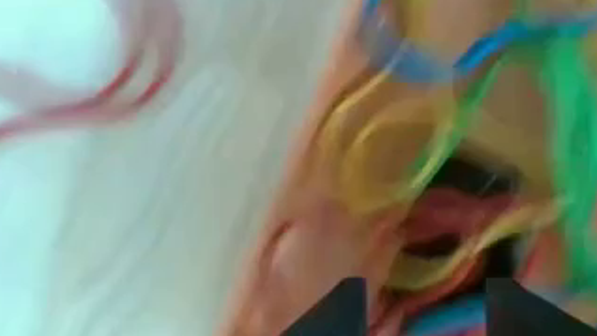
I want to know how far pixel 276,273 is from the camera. 170 mm
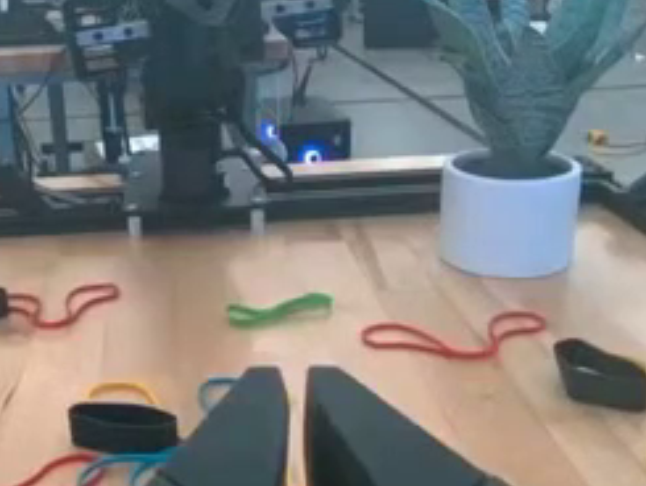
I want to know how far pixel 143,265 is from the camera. 668 mm
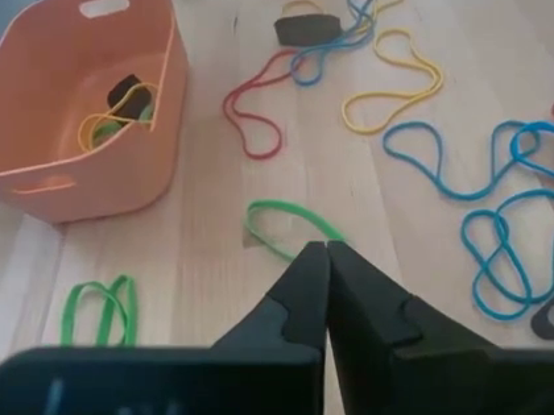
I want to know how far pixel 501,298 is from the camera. 226 mm
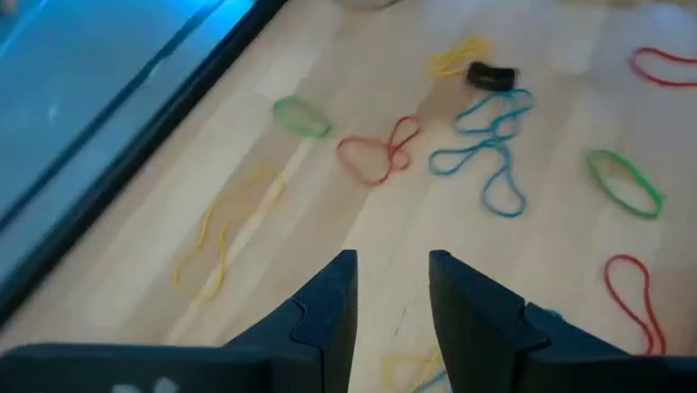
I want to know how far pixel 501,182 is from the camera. 356 mm
